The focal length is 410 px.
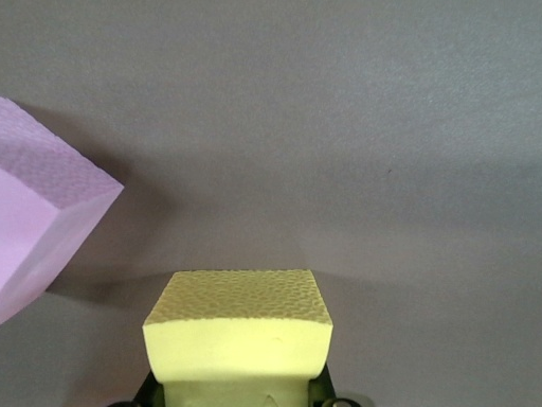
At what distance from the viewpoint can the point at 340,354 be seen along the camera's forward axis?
0.635ft

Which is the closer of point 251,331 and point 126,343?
point 251,331

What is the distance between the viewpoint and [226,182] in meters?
0.179

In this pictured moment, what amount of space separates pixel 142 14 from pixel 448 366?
0.211m

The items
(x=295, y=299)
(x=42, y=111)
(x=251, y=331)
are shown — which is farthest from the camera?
(x=42, y=111)

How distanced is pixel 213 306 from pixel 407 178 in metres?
0.102

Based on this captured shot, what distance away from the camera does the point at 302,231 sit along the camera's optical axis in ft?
0.603

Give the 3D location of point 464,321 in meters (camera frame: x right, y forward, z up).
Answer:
(0.092, 0.193, -0.056)

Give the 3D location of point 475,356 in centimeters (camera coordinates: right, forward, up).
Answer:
(10.0, 19.6, -7.5)

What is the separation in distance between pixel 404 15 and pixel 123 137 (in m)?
0.128

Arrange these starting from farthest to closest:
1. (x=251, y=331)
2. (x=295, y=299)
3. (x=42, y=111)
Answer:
(x=42, y=111) > (x=295, y=299) > (x=251, y=331)

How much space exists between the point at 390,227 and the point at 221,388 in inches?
4.00

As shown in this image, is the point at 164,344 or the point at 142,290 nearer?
the point at 164,344

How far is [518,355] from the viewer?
7.73 inches

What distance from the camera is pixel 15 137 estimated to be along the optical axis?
14.3cm

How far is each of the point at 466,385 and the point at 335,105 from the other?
5.92 inches

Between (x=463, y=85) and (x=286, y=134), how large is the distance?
0.078 meters

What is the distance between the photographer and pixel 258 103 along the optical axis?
175 millimetres

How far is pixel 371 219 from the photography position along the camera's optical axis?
18.4 cm

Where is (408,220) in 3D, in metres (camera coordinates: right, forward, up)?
(0.062, 0.185, -0.008)

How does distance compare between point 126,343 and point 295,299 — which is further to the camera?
point 126,343

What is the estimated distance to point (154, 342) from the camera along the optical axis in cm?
12.7

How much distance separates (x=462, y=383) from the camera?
19.8 cm
